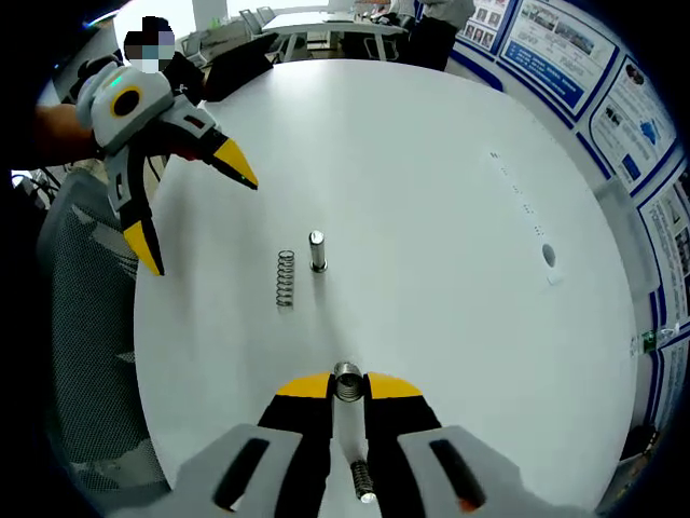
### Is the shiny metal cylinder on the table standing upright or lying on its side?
It is standing upright.

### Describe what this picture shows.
A wide-angle view over a white table shows a coil spring and a small metal cylinder, with yellow-tipped gripper jaws at the bottom, a second similar gripper at the upper left, and posters on the wall to the right.

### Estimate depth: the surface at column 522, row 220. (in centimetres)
27.7 cm

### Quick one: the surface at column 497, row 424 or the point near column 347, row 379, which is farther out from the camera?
The surface at column 497, row 424

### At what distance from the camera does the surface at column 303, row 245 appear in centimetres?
22.8 cm

